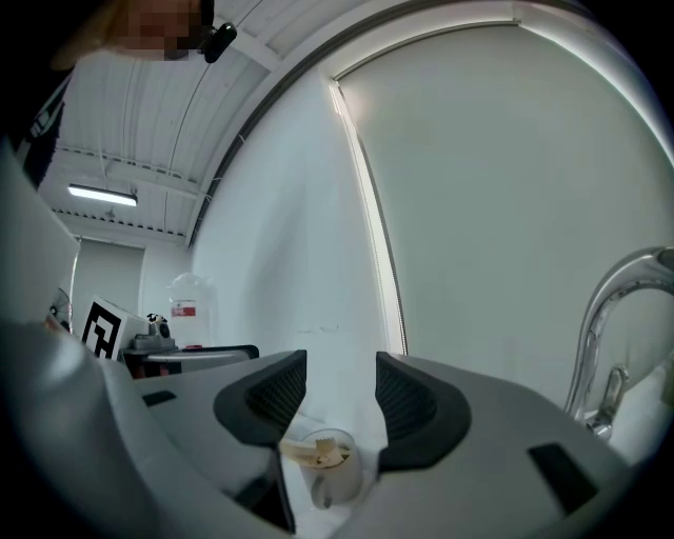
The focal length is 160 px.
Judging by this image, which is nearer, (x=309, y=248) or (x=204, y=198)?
(x=309, y=248)

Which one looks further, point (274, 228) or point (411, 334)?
point (274, 228)

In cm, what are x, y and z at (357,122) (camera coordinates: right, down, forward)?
(8.4, -68.2, 57.3)

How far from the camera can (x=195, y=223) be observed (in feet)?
7.650

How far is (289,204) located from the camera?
426 millimetres

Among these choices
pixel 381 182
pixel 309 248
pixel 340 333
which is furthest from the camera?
pixel 381 182

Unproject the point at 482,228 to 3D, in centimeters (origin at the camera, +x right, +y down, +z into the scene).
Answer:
(31.9, -9.3, 27.7)

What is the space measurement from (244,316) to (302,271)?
35.9cm

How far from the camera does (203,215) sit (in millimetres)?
2210

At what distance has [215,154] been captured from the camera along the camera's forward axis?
4.205ft

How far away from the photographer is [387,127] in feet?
1.571

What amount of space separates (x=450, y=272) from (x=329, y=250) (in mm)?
266

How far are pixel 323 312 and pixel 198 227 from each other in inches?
143.21

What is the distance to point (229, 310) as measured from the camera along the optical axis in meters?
0.648

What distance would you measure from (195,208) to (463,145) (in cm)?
322.7

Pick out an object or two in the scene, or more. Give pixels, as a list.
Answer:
- cup [335, 481]
- toothbrushes [315, 452]

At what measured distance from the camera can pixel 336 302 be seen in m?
0.277

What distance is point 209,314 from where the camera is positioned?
0.914 metres
